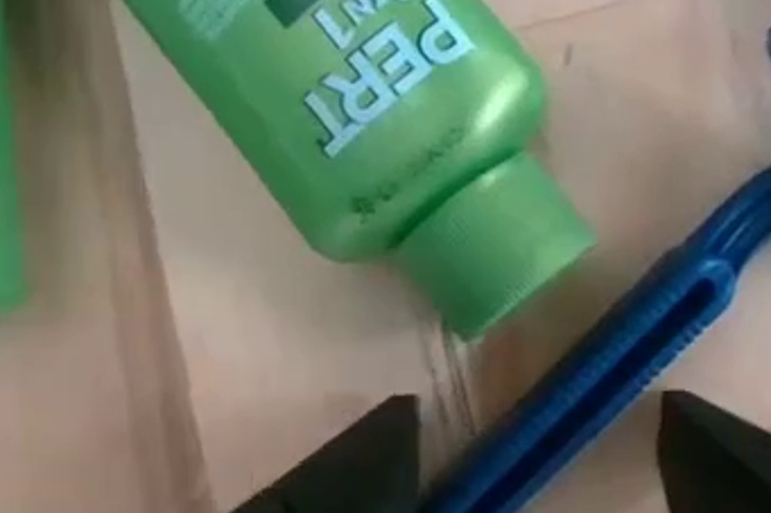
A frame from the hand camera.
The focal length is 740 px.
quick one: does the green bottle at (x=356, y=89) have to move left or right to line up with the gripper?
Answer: Right
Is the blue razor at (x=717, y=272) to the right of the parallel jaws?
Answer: Yes
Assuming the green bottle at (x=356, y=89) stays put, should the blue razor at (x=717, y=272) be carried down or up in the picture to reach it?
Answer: Up
